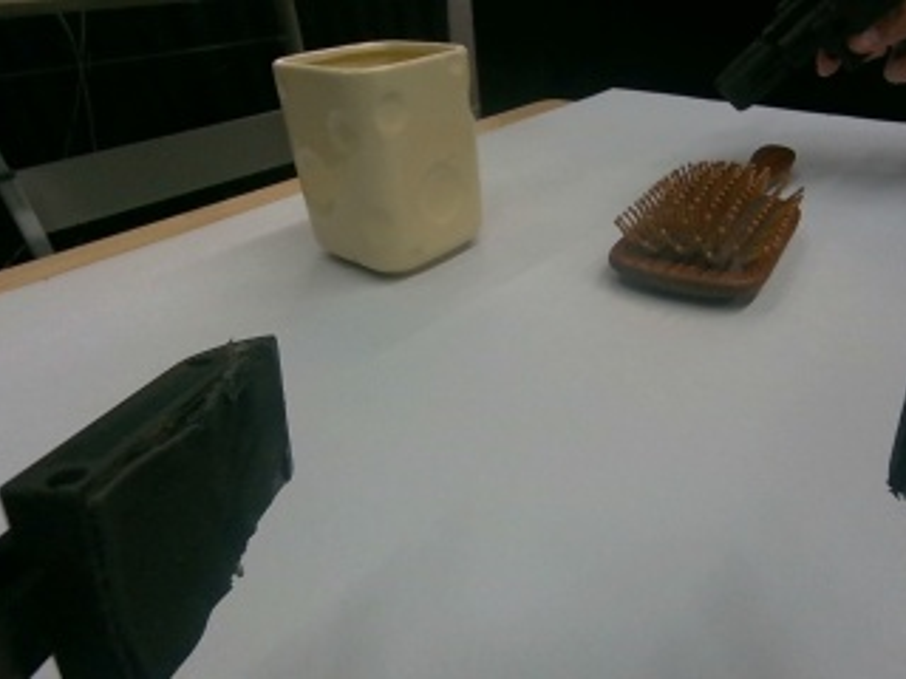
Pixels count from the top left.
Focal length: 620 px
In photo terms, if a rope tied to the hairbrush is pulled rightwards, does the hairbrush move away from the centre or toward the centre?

Away from the centre

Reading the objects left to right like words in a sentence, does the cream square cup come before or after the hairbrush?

Before

